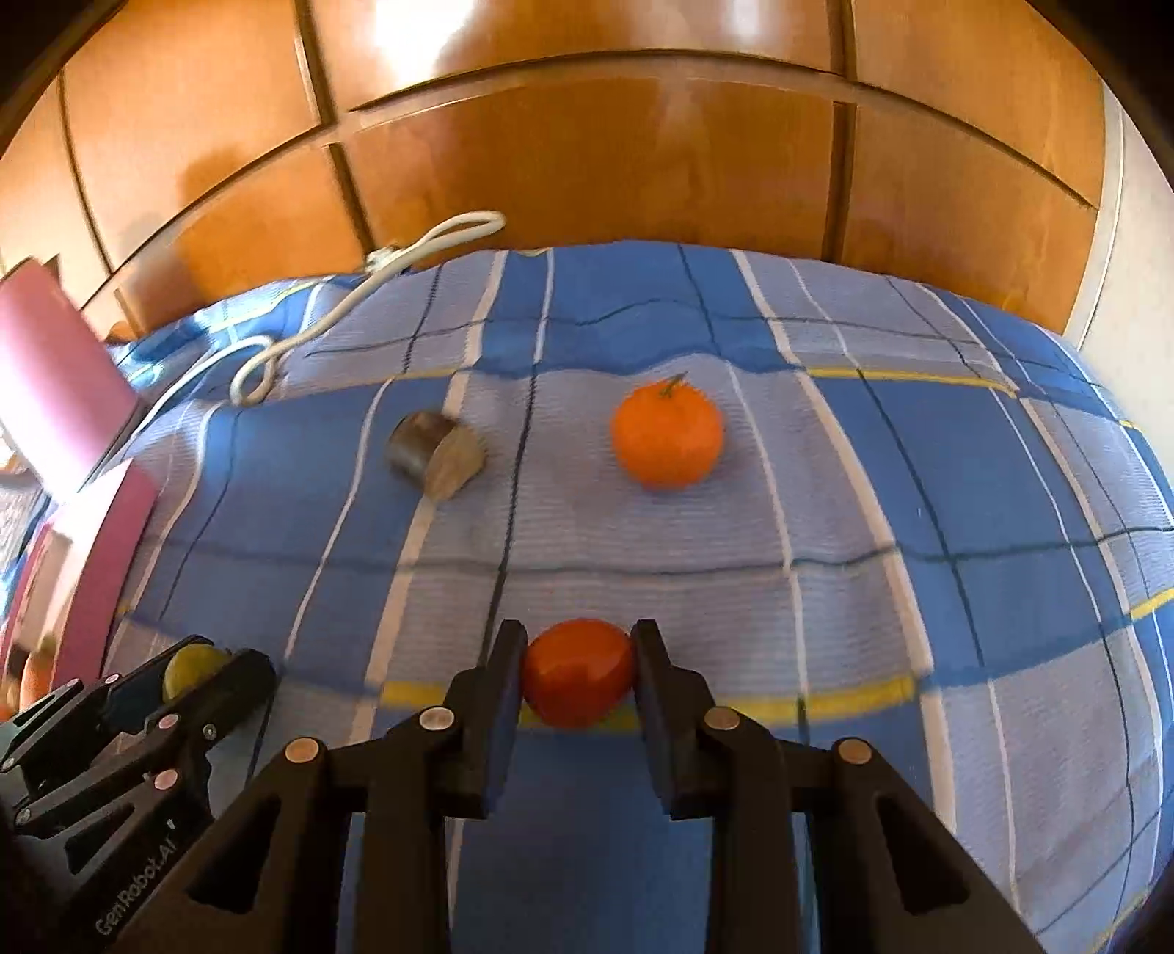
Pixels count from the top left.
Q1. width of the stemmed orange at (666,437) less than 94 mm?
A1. Yes

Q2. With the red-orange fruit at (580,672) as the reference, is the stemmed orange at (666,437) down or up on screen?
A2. Up

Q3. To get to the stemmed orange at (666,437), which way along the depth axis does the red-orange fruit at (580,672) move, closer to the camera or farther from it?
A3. Farther

